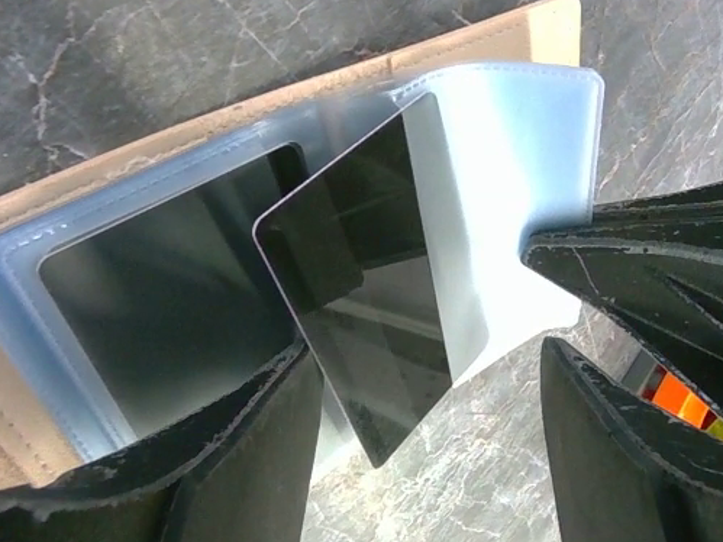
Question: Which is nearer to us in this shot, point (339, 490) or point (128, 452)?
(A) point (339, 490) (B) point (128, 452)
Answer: (B) point (128, 452)

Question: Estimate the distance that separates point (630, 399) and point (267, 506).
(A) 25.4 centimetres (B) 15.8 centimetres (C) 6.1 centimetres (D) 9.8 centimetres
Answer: (C) 6.1 centimetres

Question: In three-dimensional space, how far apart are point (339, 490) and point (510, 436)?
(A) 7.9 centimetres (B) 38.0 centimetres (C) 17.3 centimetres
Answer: (A) 7.9 centimetres

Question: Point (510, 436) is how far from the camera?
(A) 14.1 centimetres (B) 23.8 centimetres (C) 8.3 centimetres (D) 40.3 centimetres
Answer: (B) 23.8 centimetres

